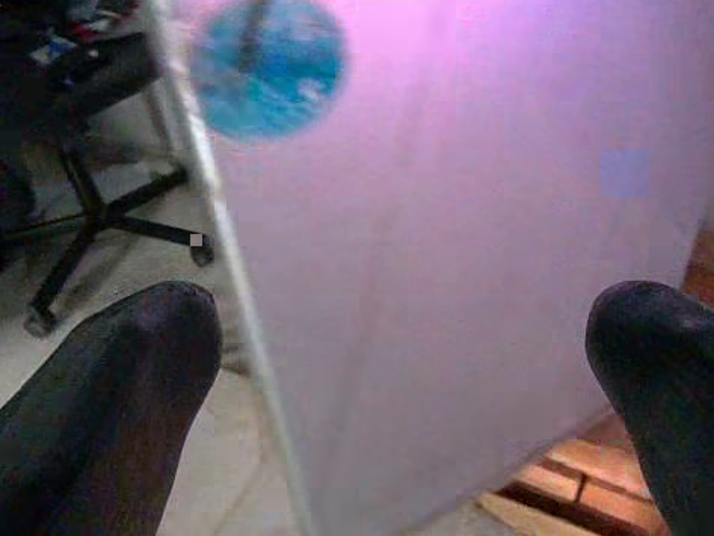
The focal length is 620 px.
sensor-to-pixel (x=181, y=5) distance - 252 mm
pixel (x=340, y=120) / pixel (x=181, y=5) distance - 97 mm
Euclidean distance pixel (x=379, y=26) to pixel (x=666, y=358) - 259 mm
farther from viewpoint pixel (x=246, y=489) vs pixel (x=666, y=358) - Pixel (x=246, y=489)
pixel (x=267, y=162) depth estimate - 309 mm
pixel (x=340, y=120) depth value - 318 mm
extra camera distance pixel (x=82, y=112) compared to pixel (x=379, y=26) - 729 mm
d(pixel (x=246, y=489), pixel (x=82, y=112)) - 668 mm
